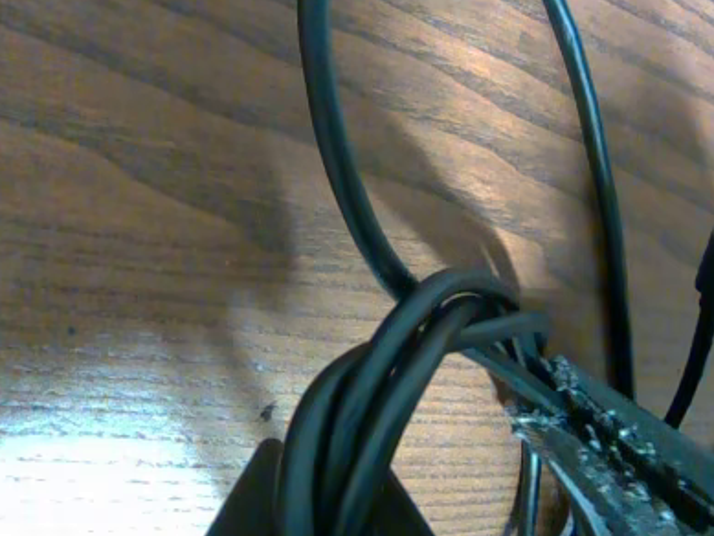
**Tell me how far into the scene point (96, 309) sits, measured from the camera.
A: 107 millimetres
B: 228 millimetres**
A

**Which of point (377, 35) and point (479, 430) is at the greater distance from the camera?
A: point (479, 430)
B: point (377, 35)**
A

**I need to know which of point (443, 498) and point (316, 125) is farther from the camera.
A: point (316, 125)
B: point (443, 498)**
B

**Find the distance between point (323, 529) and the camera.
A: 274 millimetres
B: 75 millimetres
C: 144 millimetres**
B

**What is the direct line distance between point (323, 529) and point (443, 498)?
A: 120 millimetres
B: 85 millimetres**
B

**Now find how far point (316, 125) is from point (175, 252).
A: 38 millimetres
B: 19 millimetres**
A

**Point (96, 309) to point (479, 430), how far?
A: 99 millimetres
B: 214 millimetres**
A

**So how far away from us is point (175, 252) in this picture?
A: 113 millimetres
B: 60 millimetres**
A

